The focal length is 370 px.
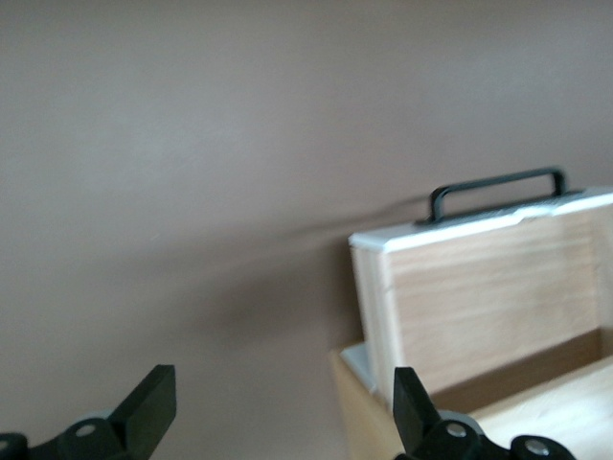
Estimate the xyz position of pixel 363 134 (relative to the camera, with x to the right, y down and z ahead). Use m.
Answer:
(0.070, -0.130, 0.484)

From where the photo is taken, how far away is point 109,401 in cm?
42.9

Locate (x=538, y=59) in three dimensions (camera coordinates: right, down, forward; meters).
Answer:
(0.331, -0.251, 0.530)

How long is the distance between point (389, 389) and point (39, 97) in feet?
1.521

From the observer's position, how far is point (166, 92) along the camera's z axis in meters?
0.414

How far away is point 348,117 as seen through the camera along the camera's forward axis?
18.76 inches

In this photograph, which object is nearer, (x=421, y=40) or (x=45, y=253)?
(x=45, y=253)

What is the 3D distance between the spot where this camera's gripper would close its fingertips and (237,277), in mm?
305

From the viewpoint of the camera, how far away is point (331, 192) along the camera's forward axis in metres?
0.482

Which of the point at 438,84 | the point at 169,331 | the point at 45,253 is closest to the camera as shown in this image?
the point at 45,253

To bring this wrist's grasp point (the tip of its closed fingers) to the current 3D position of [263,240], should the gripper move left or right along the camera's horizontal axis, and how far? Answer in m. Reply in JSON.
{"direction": "left", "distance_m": 0.046}

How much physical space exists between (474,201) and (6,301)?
0.577m

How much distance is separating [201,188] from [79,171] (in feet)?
0.415

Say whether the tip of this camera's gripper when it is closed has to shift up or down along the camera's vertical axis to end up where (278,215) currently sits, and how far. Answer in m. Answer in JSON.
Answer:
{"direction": "up", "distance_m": 0.086}

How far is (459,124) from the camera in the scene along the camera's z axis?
0.514 m

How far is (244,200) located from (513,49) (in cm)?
43.3

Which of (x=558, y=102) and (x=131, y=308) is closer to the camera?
(x=131, y=308)

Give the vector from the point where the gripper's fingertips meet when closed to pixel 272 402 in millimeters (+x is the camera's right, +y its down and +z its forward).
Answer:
(-39, 161, 327)

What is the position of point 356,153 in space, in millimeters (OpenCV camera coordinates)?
(62, -105, 486)

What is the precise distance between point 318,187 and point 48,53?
32.4 centimetres

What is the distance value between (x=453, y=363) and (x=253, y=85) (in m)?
0.402

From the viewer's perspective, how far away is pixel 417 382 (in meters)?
0.132

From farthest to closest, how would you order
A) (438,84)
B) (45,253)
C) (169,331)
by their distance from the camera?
(438,84) > (169,331) > (45,253)

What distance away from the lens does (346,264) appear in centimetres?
49.7

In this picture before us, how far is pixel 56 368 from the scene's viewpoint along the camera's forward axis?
0.408 metres

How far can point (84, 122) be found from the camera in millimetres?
392

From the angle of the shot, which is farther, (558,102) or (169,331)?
(558,102)
